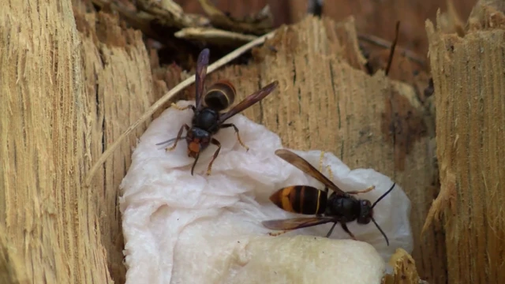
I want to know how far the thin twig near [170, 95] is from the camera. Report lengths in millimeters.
around 173 millimeters

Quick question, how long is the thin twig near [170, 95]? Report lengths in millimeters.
around 52 millimeters

